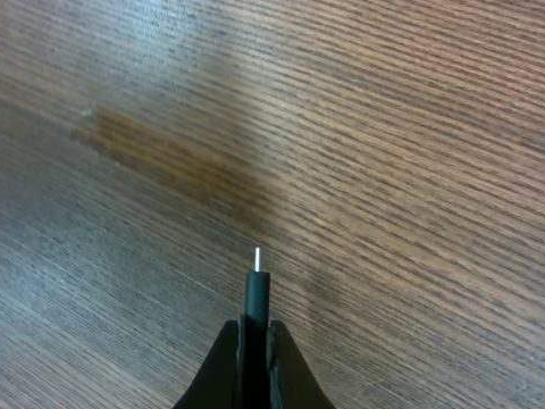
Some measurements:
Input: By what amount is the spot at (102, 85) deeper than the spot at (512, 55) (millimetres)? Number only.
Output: 32
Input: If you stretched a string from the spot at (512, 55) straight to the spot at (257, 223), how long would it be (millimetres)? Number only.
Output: 94
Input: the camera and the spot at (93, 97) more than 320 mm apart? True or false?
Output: false
